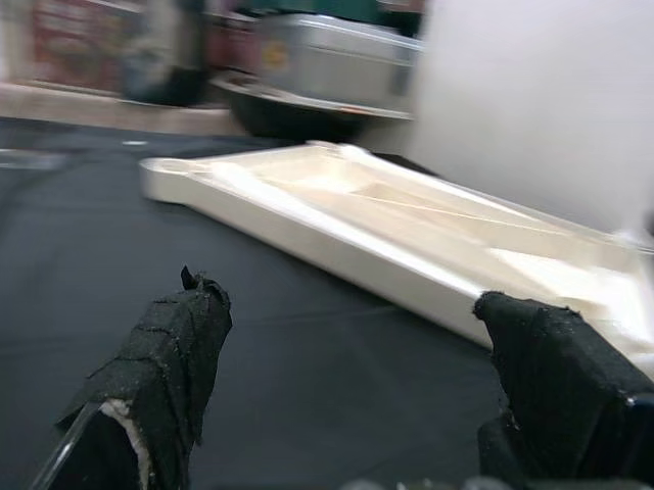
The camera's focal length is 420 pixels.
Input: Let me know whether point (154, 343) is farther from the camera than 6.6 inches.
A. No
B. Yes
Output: A. No
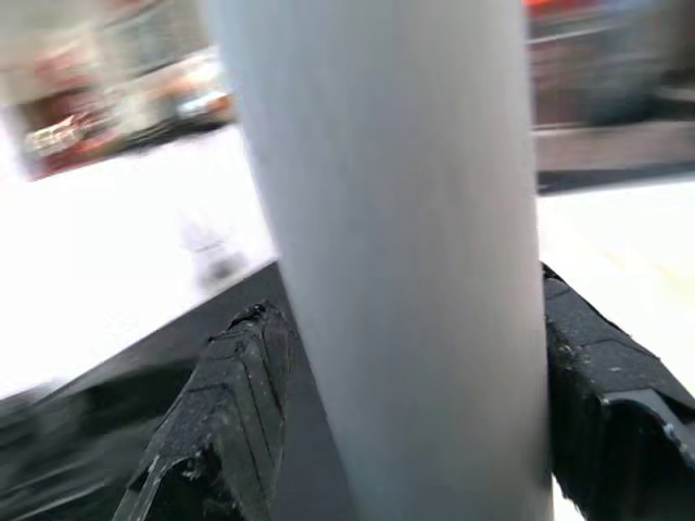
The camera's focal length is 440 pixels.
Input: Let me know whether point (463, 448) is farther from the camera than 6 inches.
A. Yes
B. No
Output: B. No
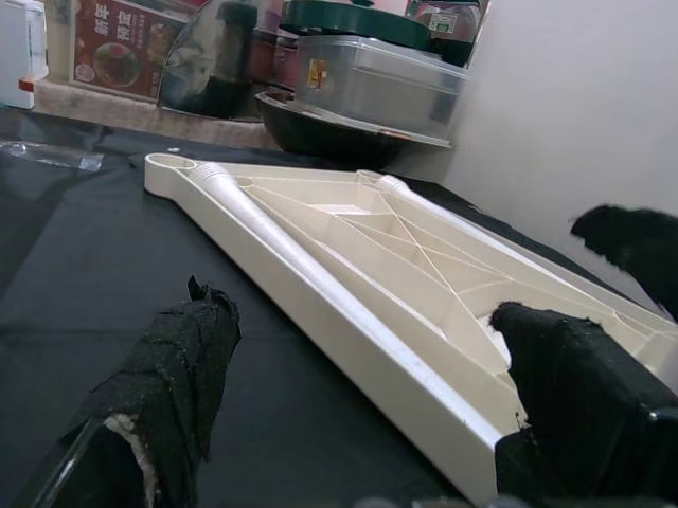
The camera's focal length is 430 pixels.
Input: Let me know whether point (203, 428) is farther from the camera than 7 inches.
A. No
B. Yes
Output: A. No
